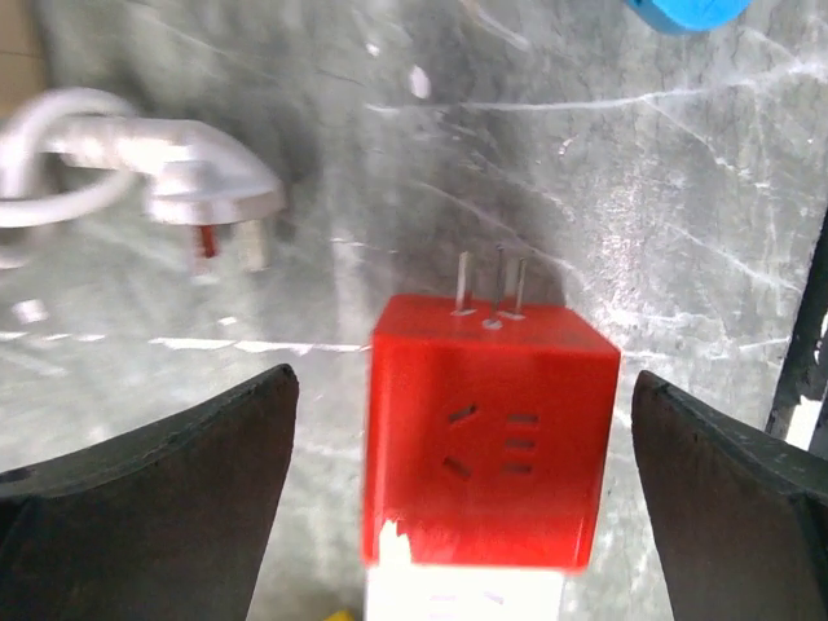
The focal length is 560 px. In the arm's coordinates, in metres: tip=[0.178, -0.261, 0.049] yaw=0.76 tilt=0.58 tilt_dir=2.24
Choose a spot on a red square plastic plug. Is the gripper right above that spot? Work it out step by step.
Red square plastic plug: pixel (494, 382)
Going straight down, the gripper lands at: (464, 379)
Offset right in the picture ≈ 0.006 m
Offset up in the picture ≈ 0.008 m
Picture right, in the arm's axes = (cos(yaw), sin(yaw)) = (cos(0.76), sin(0.76)) = (0.725, 0.689)
Picture up, in the arm's axes = (-sin(yaw), cos(yaw)) = (-0.689, 0.725)
Move = offset right * picture right + offset up * picture up = 0.006 * (0.725, 0.689) + 0.008 * (-0.689, 0.725) = (-0.001, 0.010) m
New position = tip + move = (0.178, -0.261) + (-0.001, 0.010) = (0.177, -0.251) m
Distance to move = sqrt((-0.001)^2 + 0.010^2) = 0.010 m
Lined up (within 0.02 m)? 0.010 < 0.02, so yes
